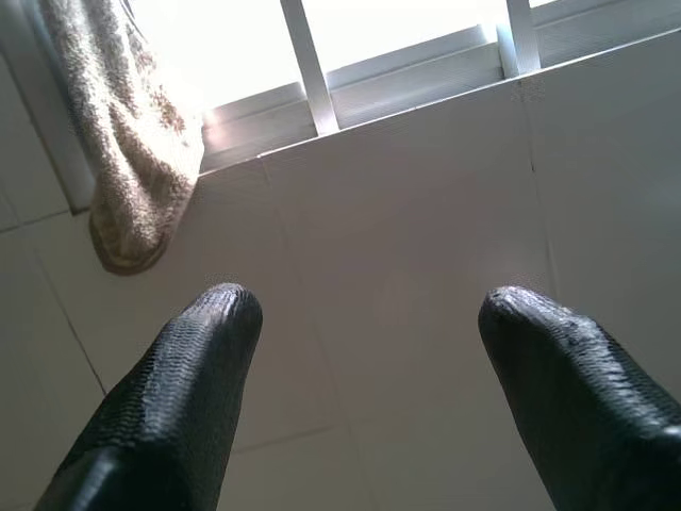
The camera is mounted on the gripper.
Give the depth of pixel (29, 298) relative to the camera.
13.4 inches
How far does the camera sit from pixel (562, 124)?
12.0 inches
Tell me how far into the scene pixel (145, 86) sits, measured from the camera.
12.9 inches
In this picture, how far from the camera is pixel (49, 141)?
12.5 inches
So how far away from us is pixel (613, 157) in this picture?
12.2 inches
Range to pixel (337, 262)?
13.0 inches
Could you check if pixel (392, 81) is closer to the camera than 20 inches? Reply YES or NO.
YES
